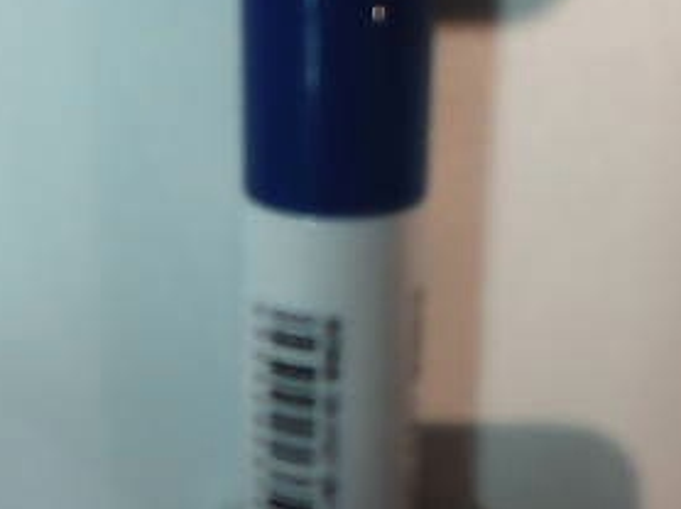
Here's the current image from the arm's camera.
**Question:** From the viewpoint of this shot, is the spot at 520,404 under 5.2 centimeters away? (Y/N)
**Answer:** N

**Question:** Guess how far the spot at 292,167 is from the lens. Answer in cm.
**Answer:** 7.8 centimeters

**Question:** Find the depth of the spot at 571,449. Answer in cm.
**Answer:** 10.7 centimeters

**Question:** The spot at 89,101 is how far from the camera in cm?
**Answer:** 9.8 centimeters

